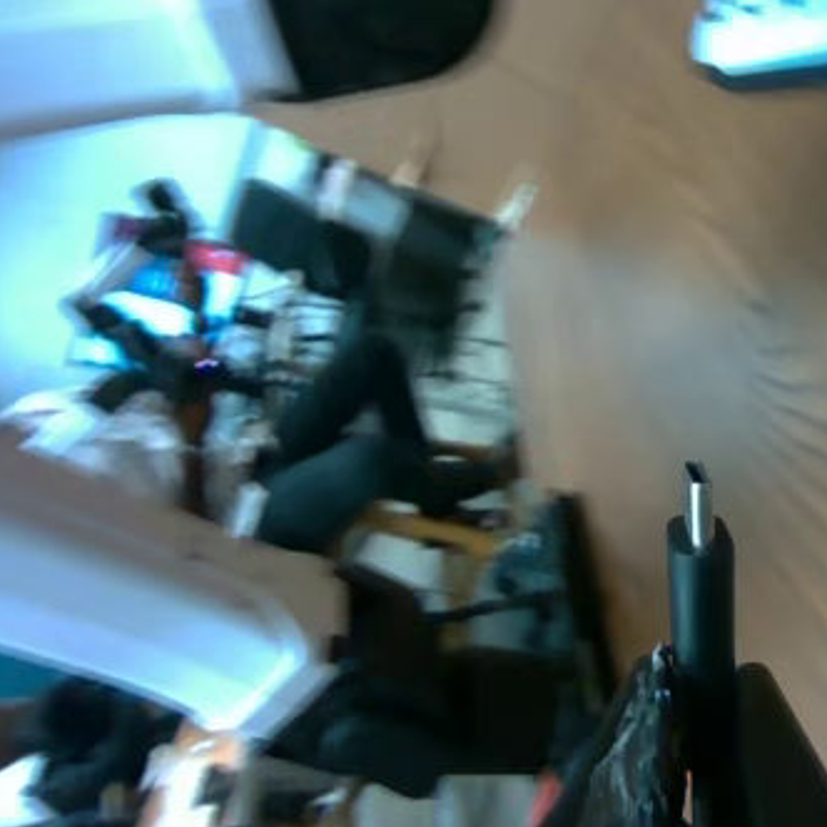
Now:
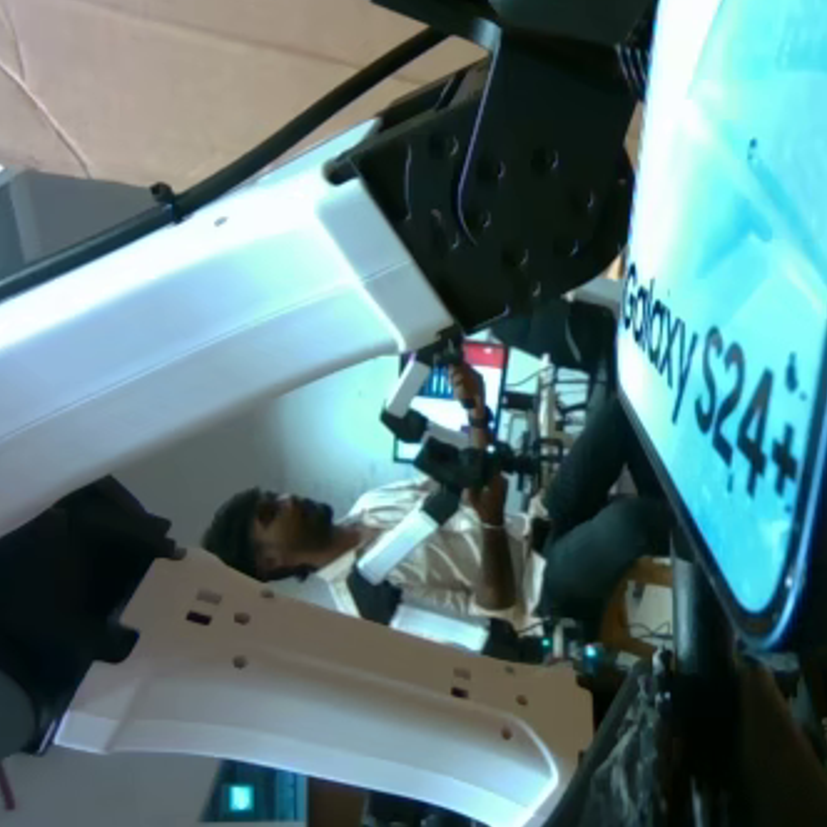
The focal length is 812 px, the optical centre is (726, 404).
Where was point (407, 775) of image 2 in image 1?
[98, 666]
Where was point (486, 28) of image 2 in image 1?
out of view
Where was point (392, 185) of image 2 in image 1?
moved
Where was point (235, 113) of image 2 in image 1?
out of view
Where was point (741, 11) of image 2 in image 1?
out of view
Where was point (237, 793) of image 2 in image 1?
out of view
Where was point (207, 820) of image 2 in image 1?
out of view
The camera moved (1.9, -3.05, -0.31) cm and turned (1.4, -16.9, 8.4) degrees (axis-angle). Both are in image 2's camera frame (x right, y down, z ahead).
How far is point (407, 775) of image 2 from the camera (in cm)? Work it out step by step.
Match in image 1: (98, 666)
Lens distortion: too large to triangulate
Depth ~ 34.7 cm
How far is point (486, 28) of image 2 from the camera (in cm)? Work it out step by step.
Match in image 1: out of view, so can't triangulate
Depth ~ 19.0 cm
